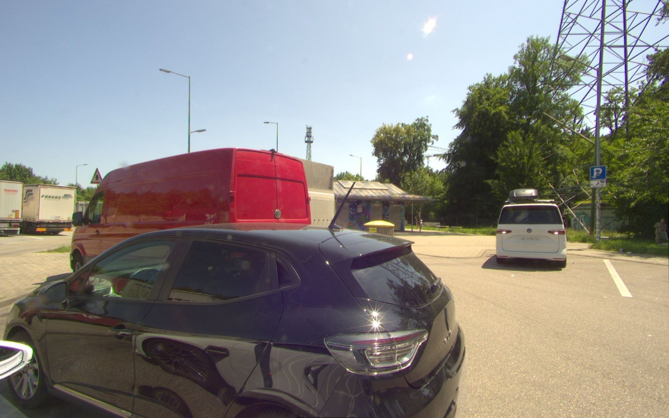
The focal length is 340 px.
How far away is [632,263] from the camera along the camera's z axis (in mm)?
11180

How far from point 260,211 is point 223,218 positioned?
0.58m

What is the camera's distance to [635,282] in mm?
7863

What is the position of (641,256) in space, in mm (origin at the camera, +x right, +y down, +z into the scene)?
(11622, 1481, 12947)

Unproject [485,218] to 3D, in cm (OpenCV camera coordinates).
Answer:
(2206, 45, 5005)

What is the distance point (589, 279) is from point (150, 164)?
10.1m

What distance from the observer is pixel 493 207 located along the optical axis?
160 ft

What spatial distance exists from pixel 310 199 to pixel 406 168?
5915cm

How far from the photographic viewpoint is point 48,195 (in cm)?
2757

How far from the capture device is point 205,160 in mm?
5314

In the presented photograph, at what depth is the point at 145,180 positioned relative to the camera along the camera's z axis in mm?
6383

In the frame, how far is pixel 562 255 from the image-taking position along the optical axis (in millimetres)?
9537

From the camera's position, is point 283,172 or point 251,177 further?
point 283,172

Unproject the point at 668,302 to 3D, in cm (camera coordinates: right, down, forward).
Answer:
(590, 148, 605)

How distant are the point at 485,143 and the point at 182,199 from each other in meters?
54.1

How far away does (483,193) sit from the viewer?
5082 centimetres

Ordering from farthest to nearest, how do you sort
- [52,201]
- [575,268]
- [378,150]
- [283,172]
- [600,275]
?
[378,150] → [52,201] → [575,268] → [600,275] → [283,172]

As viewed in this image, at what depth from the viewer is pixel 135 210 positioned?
6.48 meters

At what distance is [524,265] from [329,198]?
6567mm

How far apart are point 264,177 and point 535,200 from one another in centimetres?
886

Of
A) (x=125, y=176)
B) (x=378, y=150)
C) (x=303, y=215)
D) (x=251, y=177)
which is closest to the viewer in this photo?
(x=251, y=177)

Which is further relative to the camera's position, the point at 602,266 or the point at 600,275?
the point at 602,266

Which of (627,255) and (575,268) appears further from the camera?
(627,255)
